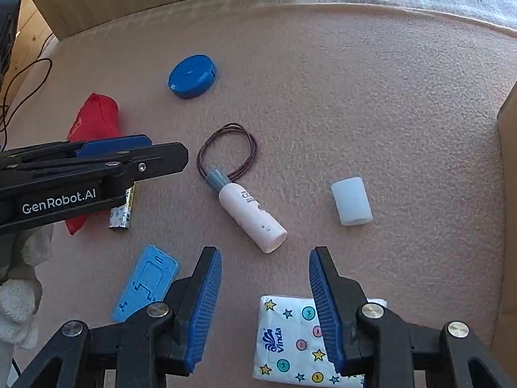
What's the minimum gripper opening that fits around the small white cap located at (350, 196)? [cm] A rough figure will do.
Looks like 2 cm.
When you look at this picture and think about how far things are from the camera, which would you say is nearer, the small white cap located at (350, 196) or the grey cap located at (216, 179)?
The small white cap, it seems.
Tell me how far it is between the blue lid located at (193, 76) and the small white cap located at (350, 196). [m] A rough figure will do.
The distance is about 0.18 m.
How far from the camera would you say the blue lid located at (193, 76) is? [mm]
Its depth is about 264 mm.
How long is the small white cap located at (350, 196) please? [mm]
Probably 31 mm.
